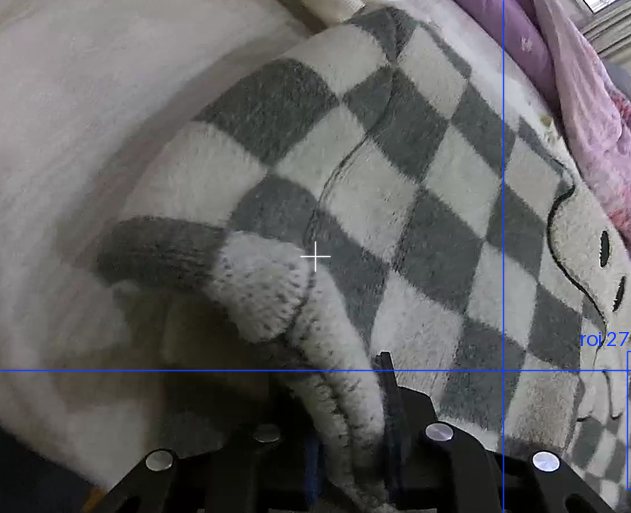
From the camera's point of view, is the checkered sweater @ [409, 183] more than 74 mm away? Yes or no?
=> Yes.
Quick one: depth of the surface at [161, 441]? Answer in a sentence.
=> The distance between the lens and the surface at [161, 441] is 121 mm.
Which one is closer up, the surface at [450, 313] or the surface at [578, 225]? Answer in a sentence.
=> Depth-wise, of the surface at [450, 313] and the surface at [578, 225], the nearer is the surface at [450, 313].
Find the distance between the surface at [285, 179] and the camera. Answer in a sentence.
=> The camera sees the surface at [285, 179] at a depth of 110 mm.
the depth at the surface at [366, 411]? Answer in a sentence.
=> Relative to the camera, the surface at [366, 411] sits at a depth of 78 mm.
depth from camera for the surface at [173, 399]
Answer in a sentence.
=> Along the camera's viewing axis, the surface at [173, 399] is 127 mm out.
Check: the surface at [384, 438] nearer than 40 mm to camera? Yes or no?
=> No.
